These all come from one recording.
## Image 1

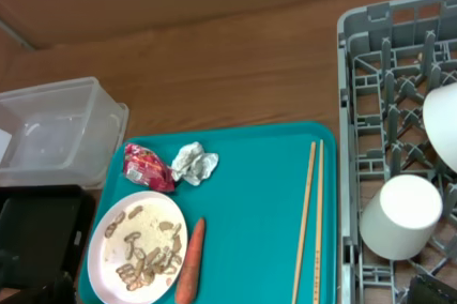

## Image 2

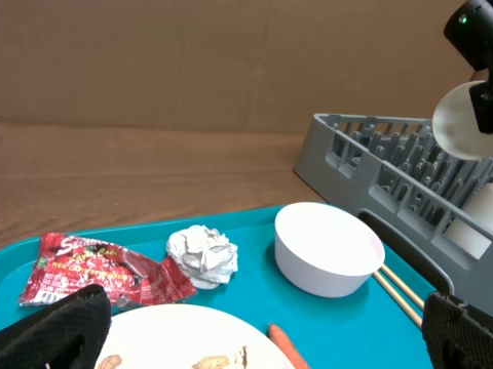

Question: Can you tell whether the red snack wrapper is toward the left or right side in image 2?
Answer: left

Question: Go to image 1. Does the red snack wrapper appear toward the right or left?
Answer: left

